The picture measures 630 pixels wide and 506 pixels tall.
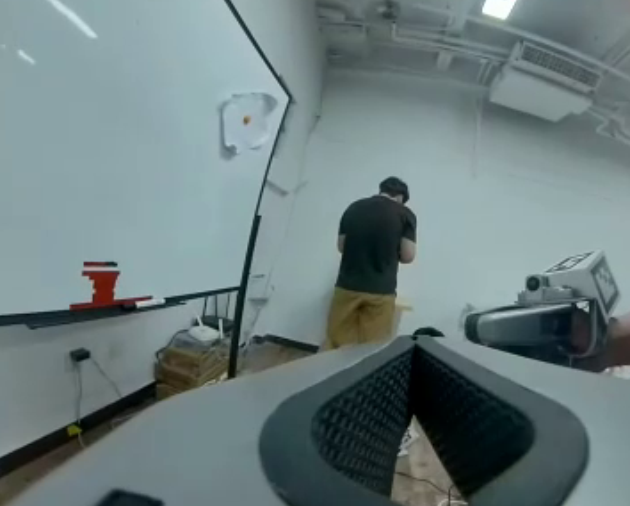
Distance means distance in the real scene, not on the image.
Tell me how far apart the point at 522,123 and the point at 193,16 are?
3161 millimetres

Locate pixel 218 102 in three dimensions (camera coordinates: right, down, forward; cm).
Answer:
(-34.6, -47.2, 83.5)

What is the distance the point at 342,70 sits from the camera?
2.75m

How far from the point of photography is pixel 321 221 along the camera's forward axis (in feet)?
9.01

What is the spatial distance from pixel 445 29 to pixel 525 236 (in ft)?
7.47

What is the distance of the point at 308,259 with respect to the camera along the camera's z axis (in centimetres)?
276.6

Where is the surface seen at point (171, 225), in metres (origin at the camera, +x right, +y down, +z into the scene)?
(-0.432, -0.070, 0.825)

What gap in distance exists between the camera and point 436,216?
2.43 m

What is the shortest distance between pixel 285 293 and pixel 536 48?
11.003 feet

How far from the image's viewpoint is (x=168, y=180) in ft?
2.51

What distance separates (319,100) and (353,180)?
106.0 cm

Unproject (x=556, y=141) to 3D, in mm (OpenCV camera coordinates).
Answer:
(2652, -1215, 2025)

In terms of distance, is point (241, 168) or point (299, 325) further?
point (299, 325)

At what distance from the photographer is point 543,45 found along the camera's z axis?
1303 millimetres

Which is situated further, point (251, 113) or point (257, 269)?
point (257, 269)

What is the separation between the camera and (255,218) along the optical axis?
1.25 m

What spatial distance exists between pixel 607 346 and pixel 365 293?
1.45 metres

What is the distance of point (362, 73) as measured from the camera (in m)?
2.69

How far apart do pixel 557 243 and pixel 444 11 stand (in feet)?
8.56

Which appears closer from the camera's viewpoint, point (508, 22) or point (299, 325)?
point (508, 22)

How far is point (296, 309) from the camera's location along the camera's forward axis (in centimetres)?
278.9
